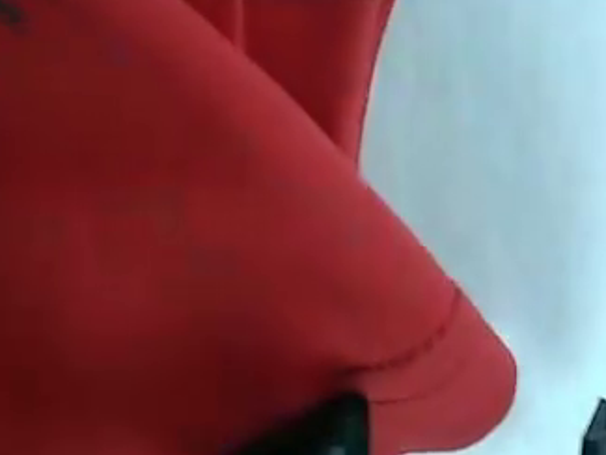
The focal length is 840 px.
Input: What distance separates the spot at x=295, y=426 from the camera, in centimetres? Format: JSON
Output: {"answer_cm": 12.3}
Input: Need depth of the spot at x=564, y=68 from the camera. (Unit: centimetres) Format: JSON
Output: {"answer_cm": 11.7}
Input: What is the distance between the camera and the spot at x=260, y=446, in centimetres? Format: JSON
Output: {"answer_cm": 11.7}
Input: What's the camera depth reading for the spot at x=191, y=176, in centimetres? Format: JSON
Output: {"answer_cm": 11.6}
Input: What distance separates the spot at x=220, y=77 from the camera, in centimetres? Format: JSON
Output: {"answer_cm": 11.1}
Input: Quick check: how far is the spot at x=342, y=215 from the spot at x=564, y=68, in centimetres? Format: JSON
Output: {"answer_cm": 3.8}
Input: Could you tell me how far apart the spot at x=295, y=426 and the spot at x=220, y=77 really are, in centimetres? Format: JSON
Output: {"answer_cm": 5.0}
